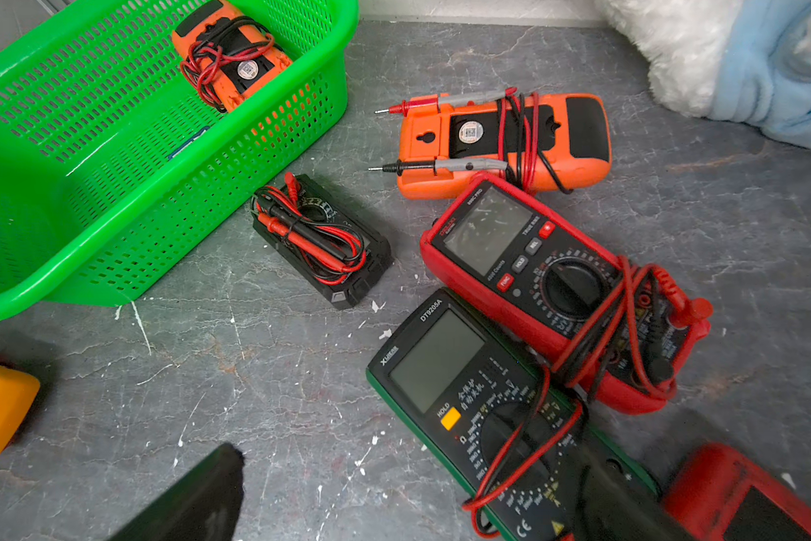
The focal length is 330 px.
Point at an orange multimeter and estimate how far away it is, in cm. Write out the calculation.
Position in the image: (229, 52)
Edges: (189, 81), (259, 23)
Size in the image = √((259 − 189)² + (81 − 23)²) = 91 px
Real size ≈ 9.1 cm
Depth = focal length × real size ÷ size in the image = 330 × 9.1 ÷ 91 = 33.0 cm
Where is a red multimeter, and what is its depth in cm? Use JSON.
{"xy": [531, 271], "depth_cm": 21.7}
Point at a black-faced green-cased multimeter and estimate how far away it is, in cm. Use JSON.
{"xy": [452, 376], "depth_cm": 22.0}
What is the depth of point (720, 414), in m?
0.218
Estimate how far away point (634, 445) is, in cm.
21.8
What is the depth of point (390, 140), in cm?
33.7
